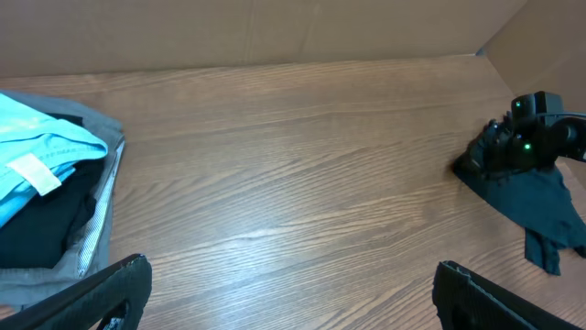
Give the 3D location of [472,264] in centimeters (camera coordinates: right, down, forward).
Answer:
(36.3, 20.1, 60.0)

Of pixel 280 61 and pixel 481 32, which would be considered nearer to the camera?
pixel 280 61

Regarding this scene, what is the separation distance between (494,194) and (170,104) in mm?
748

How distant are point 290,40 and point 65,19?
412 millimetres

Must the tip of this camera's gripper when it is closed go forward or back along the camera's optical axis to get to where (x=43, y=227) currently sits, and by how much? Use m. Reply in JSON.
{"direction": "forward", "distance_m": 0.245}

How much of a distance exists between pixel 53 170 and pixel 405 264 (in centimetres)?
57.0

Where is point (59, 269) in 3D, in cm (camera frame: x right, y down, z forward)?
(-29.8, 13.2, 37.3)

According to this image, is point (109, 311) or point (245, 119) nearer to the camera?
point (109, 311)

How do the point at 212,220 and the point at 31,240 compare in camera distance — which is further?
the point at 212,220

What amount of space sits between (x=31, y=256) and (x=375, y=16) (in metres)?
0.754

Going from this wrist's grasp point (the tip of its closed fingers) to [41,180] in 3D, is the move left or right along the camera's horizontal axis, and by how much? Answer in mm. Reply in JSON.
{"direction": "left", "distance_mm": 289}

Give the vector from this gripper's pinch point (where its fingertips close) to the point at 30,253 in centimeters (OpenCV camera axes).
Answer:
(-29.5, 6.5, 23.6)

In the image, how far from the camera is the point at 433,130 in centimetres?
74.9

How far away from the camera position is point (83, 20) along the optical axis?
1.570 feet

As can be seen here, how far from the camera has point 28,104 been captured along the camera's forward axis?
0.433 metres

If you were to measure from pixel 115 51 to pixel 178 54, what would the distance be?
0.360 ft

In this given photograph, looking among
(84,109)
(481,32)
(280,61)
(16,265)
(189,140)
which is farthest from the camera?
(481,32)

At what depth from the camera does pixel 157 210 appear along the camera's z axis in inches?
19.16

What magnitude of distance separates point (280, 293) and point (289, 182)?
0.198m

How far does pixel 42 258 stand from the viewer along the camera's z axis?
33.6 centimetres

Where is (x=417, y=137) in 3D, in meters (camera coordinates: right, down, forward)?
(0.301, -0.068, 0.722)

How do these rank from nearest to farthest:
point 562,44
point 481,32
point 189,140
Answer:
point 189,140 → point 562,44 → point 481,32

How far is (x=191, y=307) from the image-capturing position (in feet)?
1.434

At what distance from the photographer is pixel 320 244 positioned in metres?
0.535

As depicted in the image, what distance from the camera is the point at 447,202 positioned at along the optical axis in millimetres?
655

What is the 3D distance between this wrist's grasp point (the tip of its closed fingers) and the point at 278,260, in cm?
42.7

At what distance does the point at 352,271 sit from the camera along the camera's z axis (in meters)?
0.527
